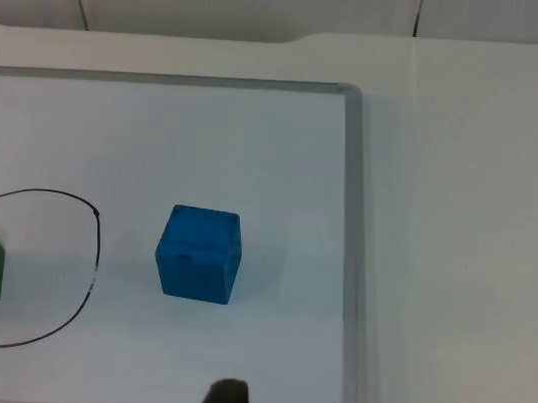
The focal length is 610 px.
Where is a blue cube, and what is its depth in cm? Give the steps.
Location: (199, 253)
Endpoints: (191, 298), (206, 208)
Apparent span = sqrt((206 - 191)^2 + (298 - 208)^2) = 91 px
Physical span: about 6.9 cm
Depth = focal length * physical span / apparent span = 610 * 6.9 / 91 = 46.3 cm
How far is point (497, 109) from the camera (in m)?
0.62
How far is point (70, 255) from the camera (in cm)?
49.2
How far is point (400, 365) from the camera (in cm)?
43.2
